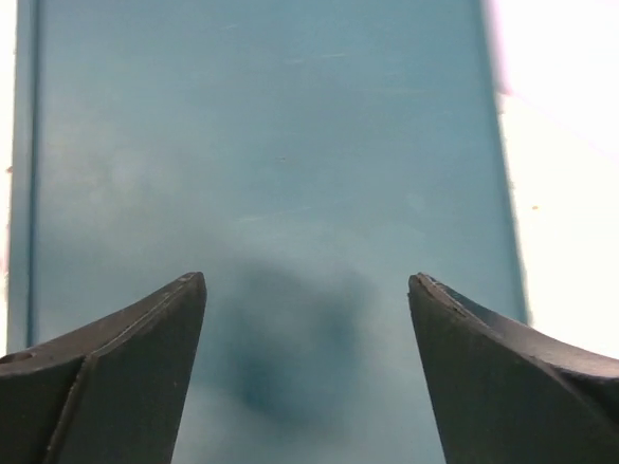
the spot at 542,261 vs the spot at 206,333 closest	The spot at 206,333
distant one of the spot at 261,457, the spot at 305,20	The spot at 305,20
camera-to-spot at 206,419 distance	17 cm
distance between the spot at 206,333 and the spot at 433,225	11 cm
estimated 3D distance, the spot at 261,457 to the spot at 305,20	20 cm
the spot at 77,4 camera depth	18 cm
